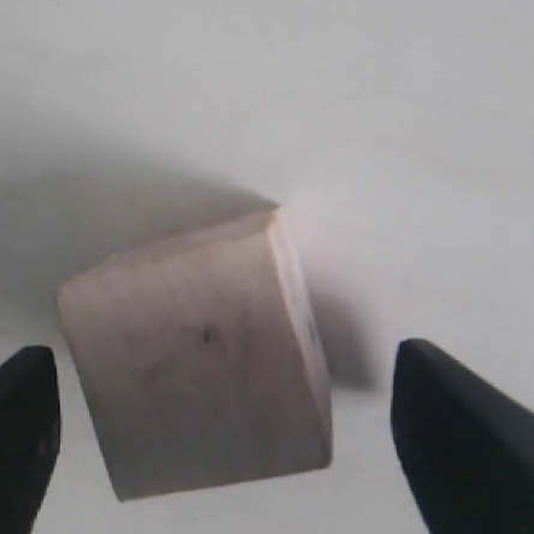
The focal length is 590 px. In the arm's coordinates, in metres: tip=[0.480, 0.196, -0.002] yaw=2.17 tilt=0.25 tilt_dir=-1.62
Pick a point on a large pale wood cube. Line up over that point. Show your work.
Large pale wood cube: pixel (189, 329)
Spot straight below the gripper: (226, 388)
Offset right in the image ≈ -0.004 m
Offset up in the image ≈ 0.019 m
Image right, in the arm's axes = (cos(yaw), sin(yaw)) = (cos(2.17), sin(2.17)) = (-0.564, 0.826)
Image up, in the arm's axes = (-sin(yaw), cos(yaw)) = (-0.826, -0.564)
Move = offset right · image right + offset up · image up = -0.004 · (-0.564, 0.826) + 0.019 · (-0.826, -0.564) = (-0.013, -0.014) m
Target = tip + move = (0.480, 0.196) + (-0.013, -0.014) = (0.467, 0.182) m
Distance to move = √((-0.013)² + (-0.014)²) = 0.019 m
Lined up before moving (within 0.02 m)? 0.019 < 0.02, so yes
